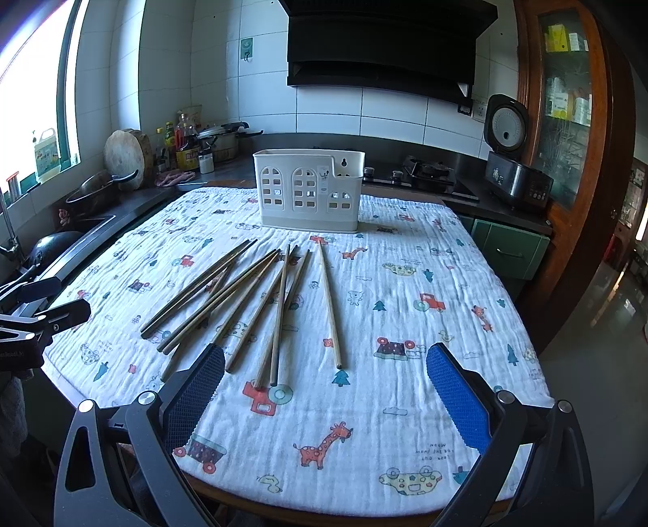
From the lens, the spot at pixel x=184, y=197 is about 0.64 m away.
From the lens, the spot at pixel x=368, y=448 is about 0.16 m away.
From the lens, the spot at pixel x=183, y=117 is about 0.82 m away.
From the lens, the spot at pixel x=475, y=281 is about 0.34 m away.
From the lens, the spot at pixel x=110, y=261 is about 0.36 m away.
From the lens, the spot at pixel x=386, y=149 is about 1.10 m away.
